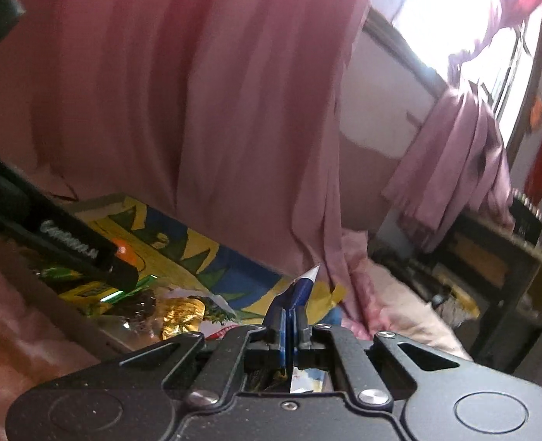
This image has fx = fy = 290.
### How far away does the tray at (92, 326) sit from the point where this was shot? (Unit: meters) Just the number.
0.17

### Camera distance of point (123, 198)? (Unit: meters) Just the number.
0.41

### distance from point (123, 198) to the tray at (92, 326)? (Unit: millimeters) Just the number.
284

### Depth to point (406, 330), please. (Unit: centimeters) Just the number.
37

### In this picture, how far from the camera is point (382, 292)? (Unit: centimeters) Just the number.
44

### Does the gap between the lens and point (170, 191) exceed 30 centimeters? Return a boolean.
true

